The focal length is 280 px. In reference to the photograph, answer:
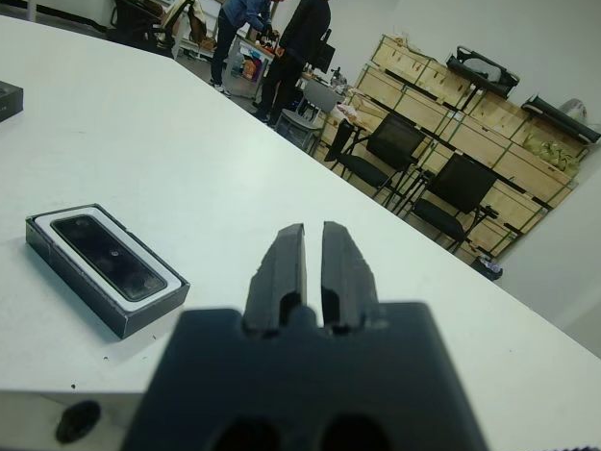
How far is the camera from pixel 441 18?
2.938 meters

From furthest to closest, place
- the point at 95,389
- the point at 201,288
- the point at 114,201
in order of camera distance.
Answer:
1. the point at 114,201
2. the point at 201,288
3. the point at 95,389

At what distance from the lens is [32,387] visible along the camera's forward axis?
13.8 centimetres

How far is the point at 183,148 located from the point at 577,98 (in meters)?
3.495

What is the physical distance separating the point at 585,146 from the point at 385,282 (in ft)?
10.403

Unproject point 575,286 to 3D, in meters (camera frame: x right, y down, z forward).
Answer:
(2.099, 0.460, 2.043)

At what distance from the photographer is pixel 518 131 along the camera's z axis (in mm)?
2614

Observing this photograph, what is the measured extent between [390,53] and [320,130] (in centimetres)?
126.1

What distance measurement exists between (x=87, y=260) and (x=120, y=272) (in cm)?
2.1

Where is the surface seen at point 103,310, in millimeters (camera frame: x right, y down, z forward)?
(-121, 52, 177)

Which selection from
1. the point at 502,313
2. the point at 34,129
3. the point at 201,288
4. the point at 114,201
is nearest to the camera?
the point at 201,288

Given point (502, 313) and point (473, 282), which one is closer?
point (502, 313)

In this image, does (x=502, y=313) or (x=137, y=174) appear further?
(x=502, y=313)

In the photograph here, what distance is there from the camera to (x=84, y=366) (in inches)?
6.14

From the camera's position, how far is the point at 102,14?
3331mm

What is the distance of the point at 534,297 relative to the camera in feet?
7.371

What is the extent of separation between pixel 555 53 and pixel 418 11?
1.376 meters

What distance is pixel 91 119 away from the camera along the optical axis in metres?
0.382

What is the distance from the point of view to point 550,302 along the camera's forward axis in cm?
214.9

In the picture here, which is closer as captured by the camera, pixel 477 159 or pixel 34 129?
pixel 34 129

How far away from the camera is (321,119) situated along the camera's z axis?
3.045m

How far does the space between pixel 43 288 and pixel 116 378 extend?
0.078 metres

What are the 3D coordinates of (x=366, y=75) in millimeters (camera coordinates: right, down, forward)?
(759, -1707, 3321)
